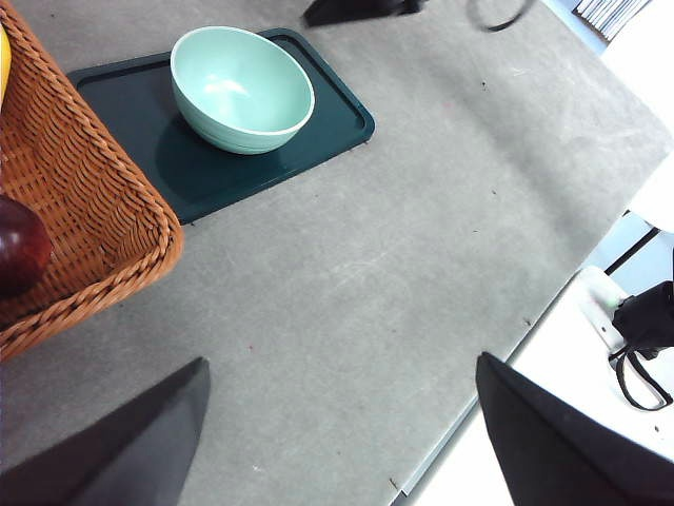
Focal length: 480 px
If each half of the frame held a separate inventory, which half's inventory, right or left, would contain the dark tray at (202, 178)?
Left.
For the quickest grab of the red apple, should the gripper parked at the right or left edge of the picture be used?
Left.
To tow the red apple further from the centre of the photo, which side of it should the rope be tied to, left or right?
Left.
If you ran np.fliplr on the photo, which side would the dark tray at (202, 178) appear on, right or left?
Right.
